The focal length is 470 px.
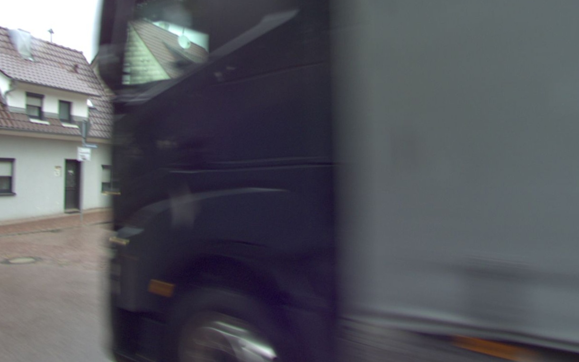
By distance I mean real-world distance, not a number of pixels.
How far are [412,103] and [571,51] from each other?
52 centimetres

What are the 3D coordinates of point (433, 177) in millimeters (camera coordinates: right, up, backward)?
(546, 13, -1925)

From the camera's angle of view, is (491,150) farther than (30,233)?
No

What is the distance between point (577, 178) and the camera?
5.36 ft

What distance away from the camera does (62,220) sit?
52.0ft

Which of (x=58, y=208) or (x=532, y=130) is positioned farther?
(x=58, y=208)

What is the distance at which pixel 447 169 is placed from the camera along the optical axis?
1.91 meters

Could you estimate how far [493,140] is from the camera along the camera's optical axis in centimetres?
191

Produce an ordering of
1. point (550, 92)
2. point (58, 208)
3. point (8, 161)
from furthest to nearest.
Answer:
point (58, 208) > point (8, 161) > point (550, 92)

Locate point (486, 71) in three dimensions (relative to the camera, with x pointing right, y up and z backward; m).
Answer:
(0.71, 0.39, -1.85)

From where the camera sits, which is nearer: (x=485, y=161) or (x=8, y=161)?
(x=485, y=161)

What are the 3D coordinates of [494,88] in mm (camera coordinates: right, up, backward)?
(748, 335, -1874)

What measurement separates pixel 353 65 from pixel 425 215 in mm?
705

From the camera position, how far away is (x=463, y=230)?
75.2 inches

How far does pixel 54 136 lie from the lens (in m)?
16.0

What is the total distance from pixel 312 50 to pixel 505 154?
950 mm

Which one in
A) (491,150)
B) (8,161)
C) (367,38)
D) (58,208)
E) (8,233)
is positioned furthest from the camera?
(58,208)

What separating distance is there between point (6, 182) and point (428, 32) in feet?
54.2

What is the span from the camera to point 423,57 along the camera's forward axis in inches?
76.5

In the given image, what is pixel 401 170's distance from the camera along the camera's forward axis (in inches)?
79.3

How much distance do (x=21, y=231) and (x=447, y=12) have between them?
46.9ft

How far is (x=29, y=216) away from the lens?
15411 millimetres

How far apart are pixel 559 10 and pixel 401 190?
0.77 m
